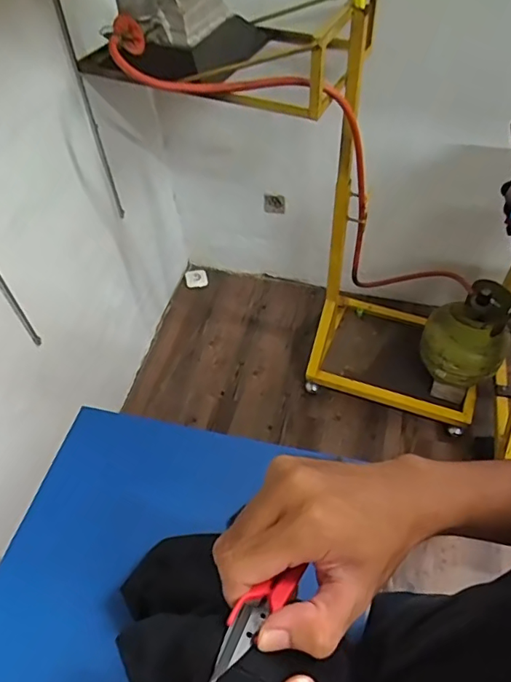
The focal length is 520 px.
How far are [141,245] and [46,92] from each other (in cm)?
59.2

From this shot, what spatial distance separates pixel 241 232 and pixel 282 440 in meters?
0.846

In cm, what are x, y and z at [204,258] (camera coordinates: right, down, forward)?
(-20.6, -33.3, 219.4)

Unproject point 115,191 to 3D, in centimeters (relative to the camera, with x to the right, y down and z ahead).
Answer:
(-40.0, -42.3, 157.8)

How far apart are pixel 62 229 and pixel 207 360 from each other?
2.166 ft

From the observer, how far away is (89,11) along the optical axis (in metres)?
1.322

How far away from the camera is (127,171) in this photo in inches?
63.18

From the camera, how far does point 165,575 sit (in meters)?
0.641

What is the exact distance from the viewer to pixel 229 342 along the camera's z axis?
1.965 m

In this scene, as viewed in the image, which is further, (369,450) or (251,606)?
(369,450)

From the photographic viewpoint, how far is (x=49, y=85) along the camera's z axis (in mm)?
1253

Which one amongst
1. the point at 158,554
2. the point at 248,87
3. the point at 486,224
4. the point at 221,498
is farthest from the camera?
the point at 486,224

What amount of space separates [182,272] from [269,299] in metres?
0.386

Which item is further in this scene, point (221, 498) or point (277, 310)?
point (277, 310)

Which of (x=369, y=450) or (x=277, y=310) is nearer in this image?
(x=369, y=450)

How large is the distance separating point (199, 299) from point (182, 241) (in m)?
0.237

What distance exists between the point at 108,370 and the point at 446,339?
3.335 feet

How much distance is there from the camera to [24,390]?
4.175 feet

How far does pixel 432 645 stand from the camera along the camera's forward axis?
37.0cm

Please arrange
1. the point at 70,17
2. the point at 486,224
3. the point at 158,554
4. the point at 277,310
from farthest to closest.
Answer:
the point at 277,310, the point at 486,224, the point at 70,17, the point at 158,554

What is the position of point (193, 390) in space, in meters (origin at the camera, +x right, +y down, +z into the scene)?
(-0.211, 0.176, 1.813)

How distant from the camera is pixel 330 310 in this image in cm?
176.8

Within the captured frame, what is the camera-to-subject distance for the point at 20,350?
1.251 m
